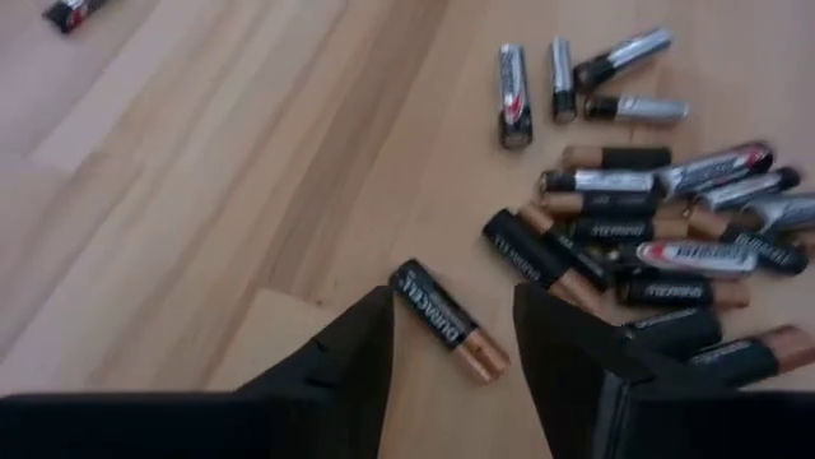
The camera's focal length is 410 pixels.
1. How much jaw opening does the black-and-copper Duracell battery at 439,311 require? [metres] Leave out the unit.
0.013
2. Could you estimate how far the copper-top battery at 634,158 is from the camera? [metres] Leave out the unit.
0.168
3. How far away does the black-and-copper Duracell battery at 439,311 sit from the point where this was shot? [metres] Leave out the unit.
0.138
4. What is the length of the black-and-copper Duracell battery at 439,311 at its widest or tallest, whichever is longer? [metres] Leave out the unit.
0.048
